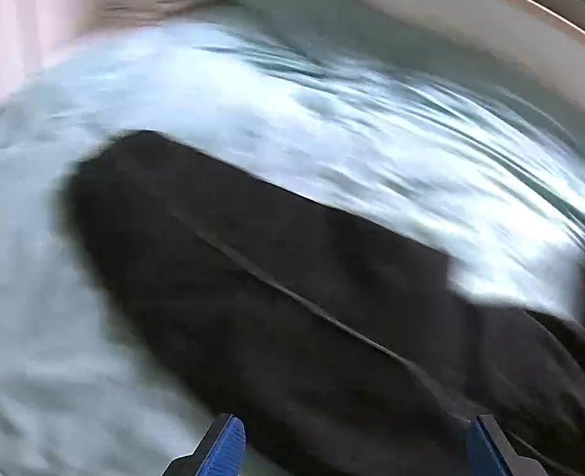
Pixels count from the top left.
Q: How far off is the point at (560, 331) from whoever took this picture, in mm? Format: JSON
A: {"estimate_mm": 294}
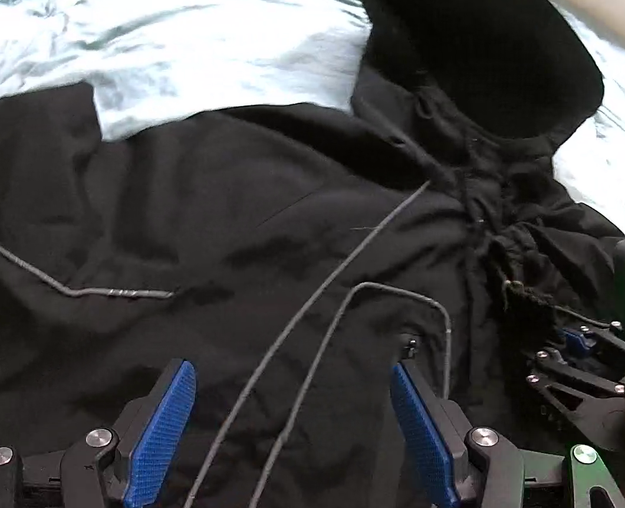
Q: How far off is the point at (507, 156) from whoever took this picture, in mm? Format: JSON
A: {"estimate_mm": 283}
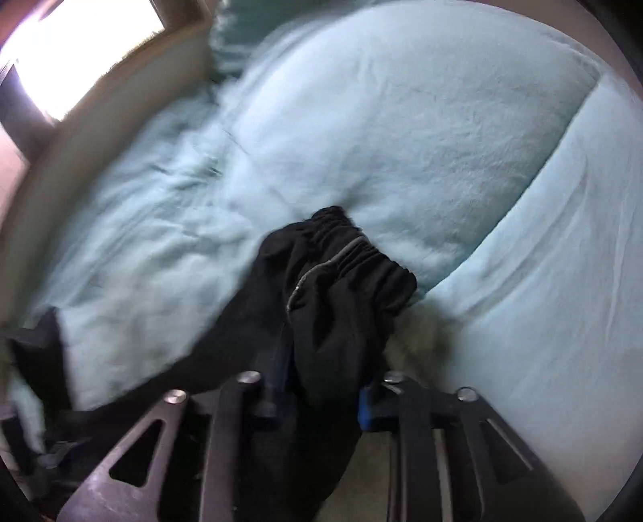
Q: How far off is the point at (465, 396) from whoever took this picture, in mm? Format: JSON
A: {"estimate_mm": 64}
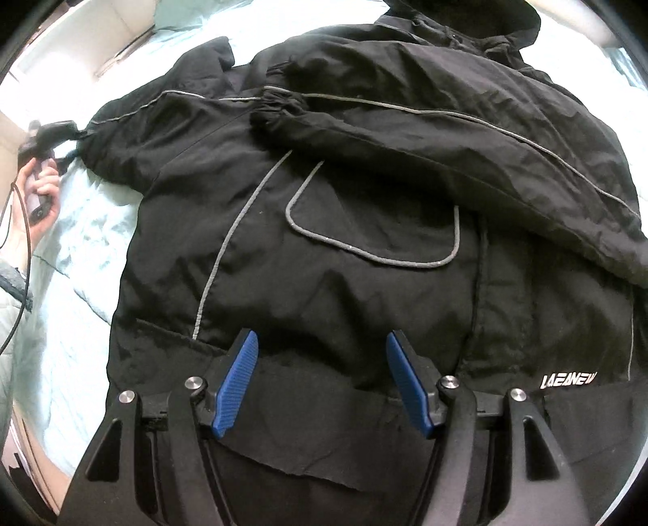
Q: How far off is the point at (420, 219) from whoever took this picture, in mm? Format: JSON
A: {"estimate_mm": 136}
